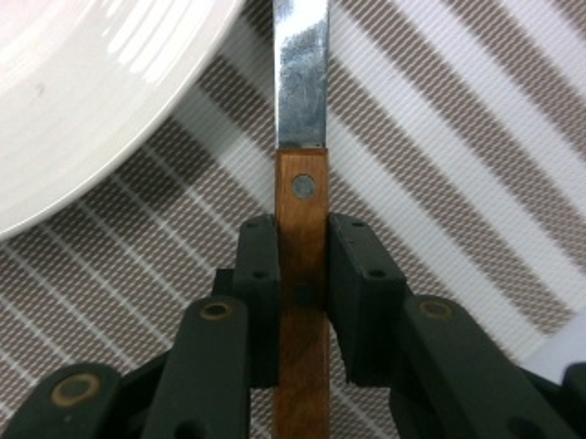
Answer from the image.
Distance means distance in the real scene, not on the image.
As the crow flies, point <495, 238> to point <513, 74> is 0.050m.
Between point <495, 238> and point <22, 26>, the lens is nearest to point <22, 26>.
Between point <19, 267> and point <325, 262>, the greater distance from the camera belongs to point <19, 267>.
Point <513, 74> is at a depth of 0.122m.
Given point <389, 278> and point <127, 286>, the farther one from the lens is point <127, 286>.
As the crow flies, point <127, 286> to point <22, 26> is 0.078m.
